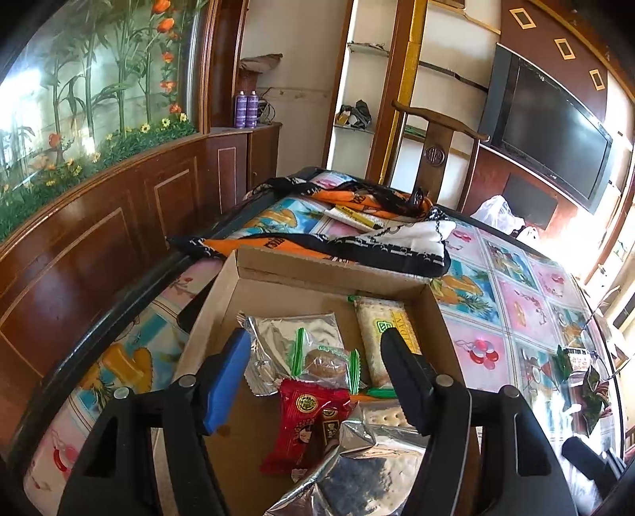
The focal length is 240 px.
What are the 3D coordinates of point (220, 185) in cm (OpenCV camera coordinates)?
(-54.0, -45.9, 124.3)

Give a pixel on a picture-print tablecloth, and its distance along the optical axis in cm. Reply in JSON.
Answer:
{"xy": [516, 293], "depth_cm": 30.9}

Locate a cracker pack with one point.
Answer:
(377, 333)

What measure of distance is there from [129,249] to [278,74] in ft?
4.490

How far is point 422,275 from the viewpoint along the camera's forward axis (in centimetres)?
30.9

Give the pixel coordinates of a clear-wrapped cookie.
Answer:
[325,363]

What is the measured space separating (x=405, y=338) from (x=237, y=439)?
0.157 meters

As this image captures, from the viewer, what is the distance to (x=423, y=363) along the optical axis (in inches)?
3.18

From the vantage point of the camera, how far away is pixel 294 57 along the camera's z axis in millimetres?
1122

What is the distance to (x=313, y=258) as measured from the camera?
9.27 inches

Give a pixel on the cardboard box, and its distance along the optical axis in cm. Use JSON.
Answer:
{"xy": [329, 274], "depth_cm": 23.9}

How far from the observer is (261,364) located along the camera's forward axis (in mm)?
154

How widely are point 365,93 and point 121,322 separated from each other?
1511 millimetres

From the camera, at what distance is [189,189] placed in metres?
1.051

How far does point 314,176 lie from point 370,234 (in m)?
0.266

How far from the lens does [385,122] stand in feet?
3.796

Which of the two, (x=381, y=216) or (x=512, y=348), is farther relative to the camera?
(x=381, y=216)

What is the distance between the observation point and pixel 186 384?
0.068m

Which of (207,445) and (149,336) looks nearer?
(207,445)

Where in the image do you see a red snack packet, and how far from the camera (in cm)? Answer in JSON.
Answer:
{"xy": [307, 412], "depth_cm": 13.1}

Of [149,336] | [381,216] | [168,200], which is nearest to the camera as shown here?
[149,336]

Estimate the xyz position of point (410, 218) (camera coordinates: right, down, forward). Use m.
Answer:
(0.162, -0.084, 0.390)

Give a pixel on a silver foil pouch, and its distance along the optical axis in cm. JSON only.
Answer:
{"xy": [293, 329], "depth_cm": 17.9}
